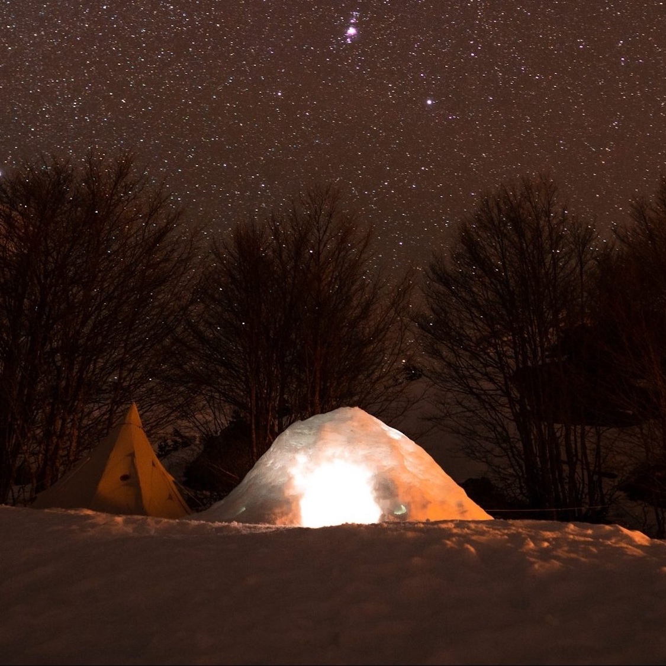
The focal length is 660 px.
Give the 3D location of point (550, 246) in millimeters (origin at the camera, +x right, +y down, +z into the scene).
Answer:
(5506, -2184, 16562)

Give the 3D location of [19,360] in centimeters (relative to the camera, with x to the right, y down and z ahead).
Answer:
(-661, 57, 1381)

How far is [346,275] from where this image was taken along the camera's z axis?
17.0 metres

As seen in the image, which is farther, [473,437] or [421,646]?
[473,437]

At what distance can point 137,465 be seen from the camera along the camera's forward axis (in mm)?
9062

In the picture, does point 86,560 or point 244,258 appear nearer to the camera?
point 86,560

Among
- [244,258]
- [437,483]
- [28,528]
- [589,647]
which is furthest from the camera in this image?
[244,258]

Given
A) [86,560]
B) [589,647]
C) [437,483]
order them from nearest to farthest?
[589,647] → [86,560] → [437,483]

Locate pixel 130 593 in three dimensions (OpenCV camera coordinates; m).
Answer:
(-1.17, 1.51, 3.80)

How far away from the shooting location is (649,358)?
1346cm

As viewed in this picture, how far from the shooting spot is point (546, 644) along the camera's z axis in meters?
3.02

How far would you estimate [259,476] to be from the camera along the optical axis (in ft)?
24.2

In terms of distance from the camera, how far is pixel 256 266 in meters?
16.5

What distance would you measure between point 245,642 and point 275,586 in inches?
28.6

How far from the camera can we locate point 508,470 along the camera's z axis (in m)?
20.1

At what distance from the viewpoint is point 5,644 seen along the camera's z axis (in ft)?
10.5

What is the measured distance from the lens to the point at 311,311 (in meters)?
16.6

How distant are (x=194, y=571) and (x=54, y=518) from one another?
2.43 metres

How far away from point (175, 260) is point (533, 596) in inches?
524

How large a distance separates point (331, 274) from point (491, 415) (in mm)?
5593

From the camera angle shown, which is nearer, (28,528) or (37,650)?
(37,650)

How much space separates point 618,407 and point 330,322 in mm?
7193

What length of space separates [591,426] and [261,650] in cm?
1500
